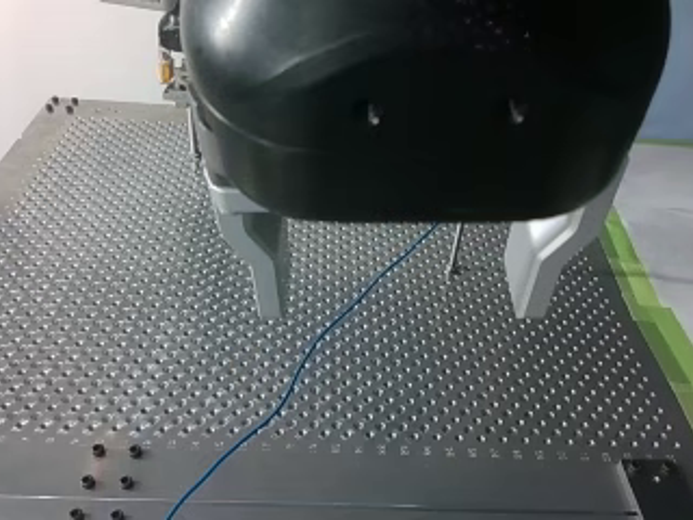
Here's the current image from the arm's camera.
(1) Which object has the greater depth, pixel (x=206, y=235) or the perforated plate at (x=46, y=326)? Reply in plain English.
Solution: That's pixel (x=206, y=235).
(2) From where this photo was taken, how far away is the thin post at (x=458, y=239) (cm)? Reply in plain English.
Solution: The depth is 75.2 cm.
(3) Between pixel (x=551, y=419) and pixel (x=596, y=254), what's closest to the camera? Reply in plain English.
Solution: Going with pixel (x=551, y=419).
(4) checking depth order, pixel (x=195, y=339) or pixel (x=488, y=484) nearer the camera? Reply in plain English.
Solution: The nearer one is pixel (x=488, y=484).
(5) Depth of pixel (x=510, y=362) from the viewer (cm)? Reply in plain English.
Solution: Looks like 66.3 cm.
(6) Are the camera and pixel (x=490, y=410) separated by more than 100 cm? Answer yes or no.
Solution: no
